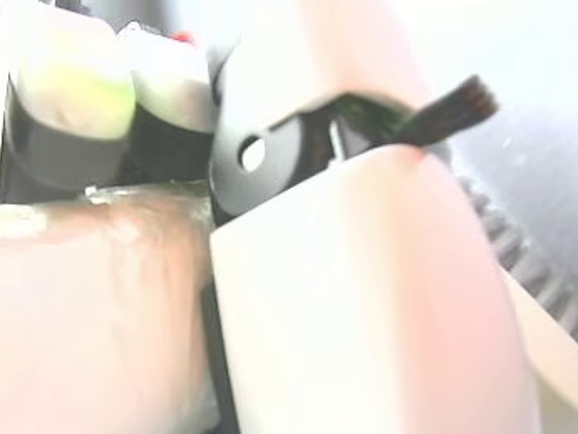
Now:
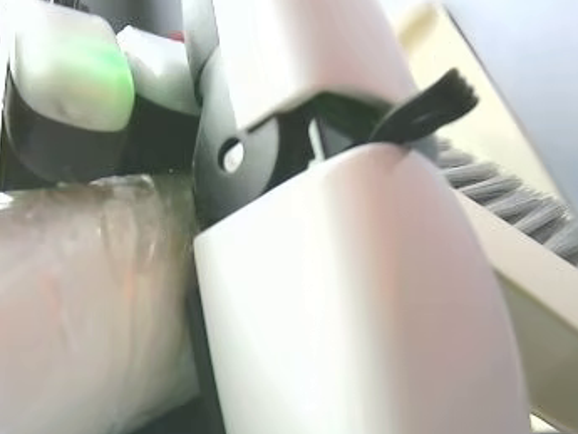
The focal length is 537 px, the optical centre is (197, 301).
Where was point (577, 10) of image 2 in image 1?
[445, 77]
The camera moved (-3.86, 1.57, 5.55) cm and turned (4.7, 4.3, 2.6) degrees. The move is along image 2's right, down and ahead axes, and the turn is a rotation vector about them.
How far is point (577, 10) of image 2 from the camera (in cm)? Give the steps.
In image 1: (445, 77)
Lens distortion: too large to triangulate
Depth ≈ 14.9 cm
